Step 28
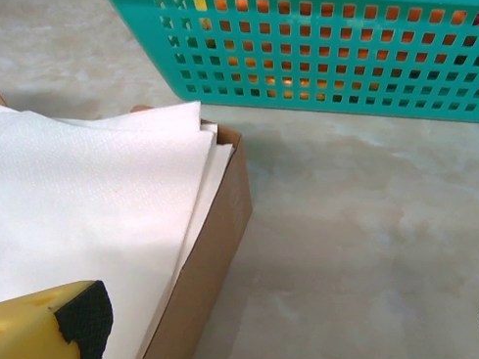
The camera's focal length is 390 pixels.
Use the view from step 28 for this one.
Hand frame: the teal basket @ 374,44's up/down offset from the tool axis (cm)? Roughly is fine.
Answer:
up 4
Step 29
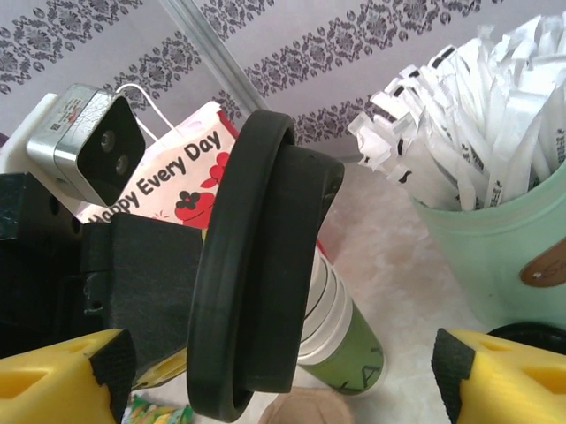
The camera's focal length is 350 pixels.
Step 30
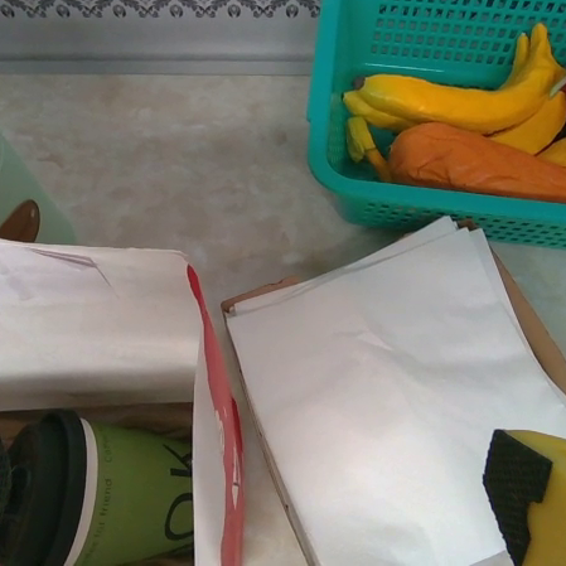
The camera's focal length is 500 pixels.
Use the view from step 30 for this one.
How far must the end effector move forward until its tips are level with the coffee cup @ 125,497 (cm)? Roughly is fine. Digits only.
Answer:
11
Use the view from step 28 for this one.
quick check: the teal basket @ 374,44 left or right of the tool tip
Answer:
right
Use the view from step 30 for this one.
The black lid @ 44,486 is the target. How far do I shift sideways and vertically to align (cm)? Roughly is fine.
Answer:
left 10 / down 13
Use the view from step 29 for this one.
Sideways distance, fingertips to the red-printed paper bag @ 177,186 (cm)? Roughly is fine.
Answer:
left 12
